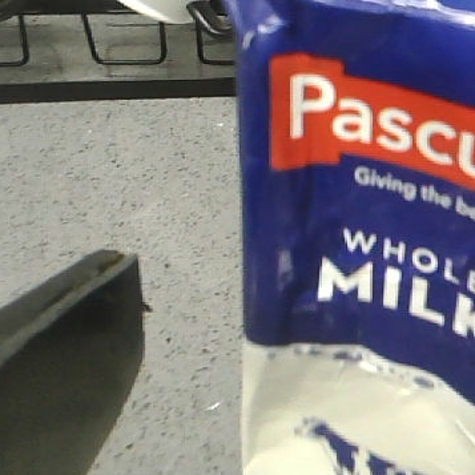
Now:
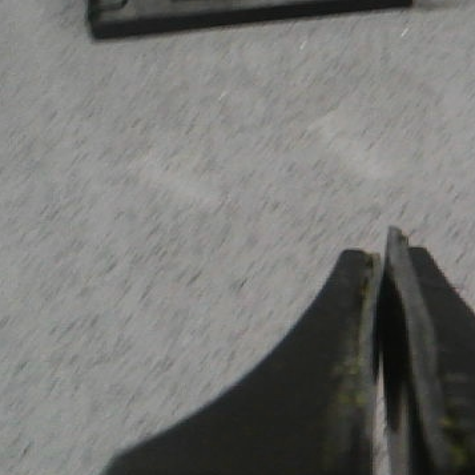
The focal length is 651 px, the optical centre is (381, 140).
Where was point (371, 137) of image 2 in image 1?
hidden
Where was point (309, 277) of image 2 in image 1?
hidden
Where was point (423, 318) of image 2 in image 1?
on the gripper
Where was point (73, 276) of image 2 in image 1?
out of view
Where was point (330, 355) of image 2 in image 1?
on the gripper
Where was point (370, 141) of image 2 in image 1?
hidden
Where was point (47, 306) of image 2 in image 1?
out of view
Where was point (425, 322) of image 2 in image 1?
on the gripper
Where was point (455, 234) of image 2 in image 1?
hidden
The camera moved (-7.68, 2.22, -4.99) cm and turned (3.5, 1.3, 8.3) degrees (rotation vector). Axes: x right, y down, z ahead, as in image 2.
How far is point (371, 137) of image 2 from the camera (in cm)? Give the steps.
Same point in image 1: hidden, so can't triangulate
Depth ≈ 44.1 cm
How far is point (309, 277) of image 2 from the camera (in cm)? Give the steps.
Same point in image 1: hidden, so can't triangulate
Depth ≈ 33.7 cm
